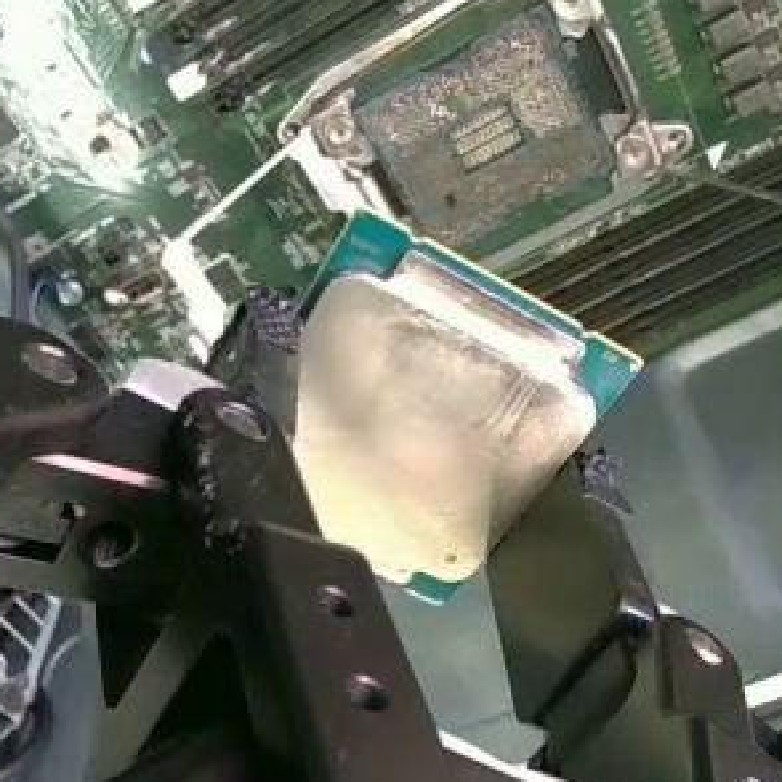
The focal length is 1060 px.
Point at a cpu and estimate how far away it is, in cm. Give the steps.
Pixel: (437, 408)
Edges: (295, 341), (543, 486)
Apparent span = √((543 - 295)² + (486 - 341)²) = 287 px
Real span ≈ 4.1 cm
Depth = focal length × real span / apparent span = 1060 × 4.1 / 287 = 15.1 cm
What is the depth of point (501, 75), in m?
0.287
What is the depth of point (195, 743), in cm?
7.7
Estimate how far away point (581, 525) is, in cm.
14.1
